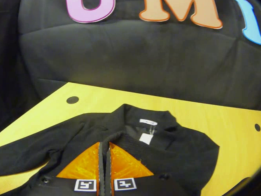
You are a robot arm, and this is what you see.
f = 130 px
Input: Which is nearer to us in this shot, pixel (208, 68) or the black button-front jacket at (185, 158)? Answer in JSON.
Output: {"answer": "black button-front jacket at (185, 158)"}
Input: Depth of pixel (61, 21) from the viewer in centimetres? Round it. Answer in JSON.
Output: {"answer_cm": 48}
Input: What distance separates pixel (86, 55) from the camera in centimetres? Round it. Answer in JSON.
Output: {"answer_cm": 57}
